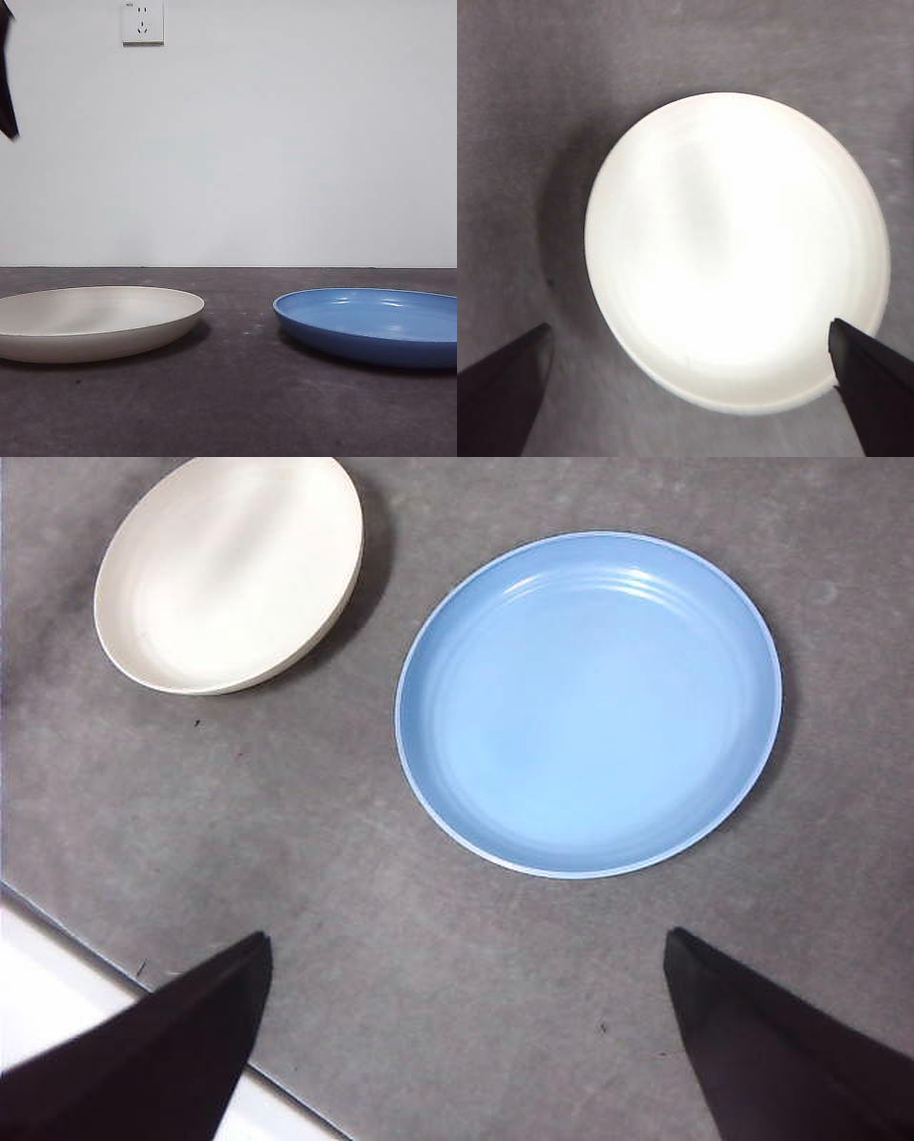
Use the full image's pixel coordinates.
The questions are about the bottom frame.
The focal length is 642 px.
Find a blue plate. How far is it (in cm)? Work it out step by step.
Pixel: (587, 700)
Opposite edges: (394, 705), (781, 705)
Span in pixels = 781 - 394 = 387 px
Physical span ≈ 20.0 cm
Depth = focal length * physical span / span in pixels = 642 * 20.0 / 387 = 33.2 cm
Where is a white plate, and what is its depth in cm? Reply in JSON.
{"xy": [228, 571], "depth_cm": 44.7}
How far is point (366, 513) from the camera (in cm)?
44.6
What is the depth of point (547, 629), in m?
0.376
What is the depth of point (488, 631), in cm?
38.3
